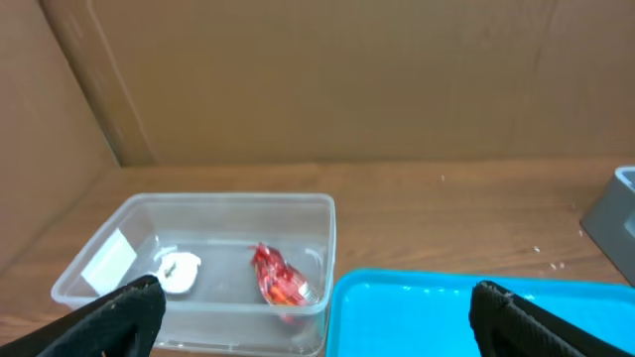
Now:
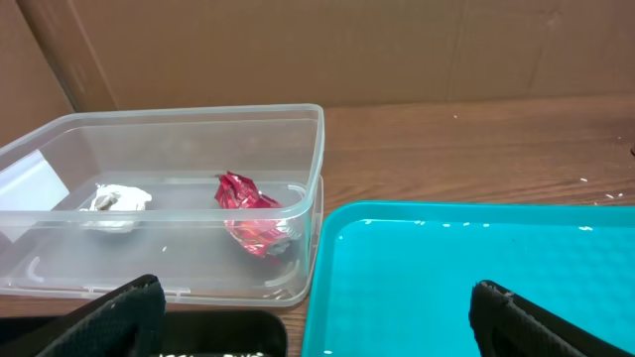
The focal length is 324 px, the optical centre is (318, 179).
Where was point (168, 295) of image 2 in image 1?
[223, 347]
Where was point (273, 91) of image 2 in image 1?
[288, 148]
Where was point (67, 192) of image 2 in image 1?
[135, 255]
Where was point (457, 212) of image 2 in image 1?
[437, 280]
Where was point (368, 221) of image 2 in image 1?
[368, 286]
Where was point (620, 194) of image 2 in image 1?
[562, 265]
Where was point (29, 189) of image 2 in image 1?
[113, 260]
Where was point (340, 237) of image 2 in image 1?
[346, 299]
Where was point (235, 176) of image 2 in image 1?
[266, 247]
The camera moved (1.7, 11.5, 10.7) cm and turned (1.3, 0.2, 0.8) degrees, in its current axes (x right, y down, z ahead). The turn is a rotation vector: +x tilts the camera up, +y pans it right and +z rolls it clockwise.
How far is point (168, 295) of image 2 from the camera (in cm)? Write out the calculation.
Same point in image 1: (223, 347)
Lens distortion: small
Corrected for the turn = (223, 347) rotated by (-1.3, -0.2, -0.8) degrees = (223, 358)
Shift in y = 358 - 295 = 63 px
Pixels from centre = 358 - 179 = 179 px
Depth = (focal length * move down - pixels from centre * move ahead) / shift = (324 * 11.5 - 179 * 10.7) / 63 = (3726 - 1915.3) / 63 = 1810.7 / 63 = 28.7 cm
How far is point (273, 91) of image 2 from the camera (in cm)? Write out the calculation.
Same point in image 1: (288, 148)
Lens distortion: small
Corrected for the turn = (288, 148) rotated by (-1.3, -0.2, -0.8) degrees = (287, 156)
Shift in y = 156 - 91 = 65 px
Pixels from centre = 156 - 179 = -23 px
Depth = (focal length * move down - pixels from centre * move ahead) / shift = (324 * 11.5 - (-23) * 10.7) / 65 = (3726 - (-246.1)) / 65 = 3972.1 / 65 = 61.1 cm
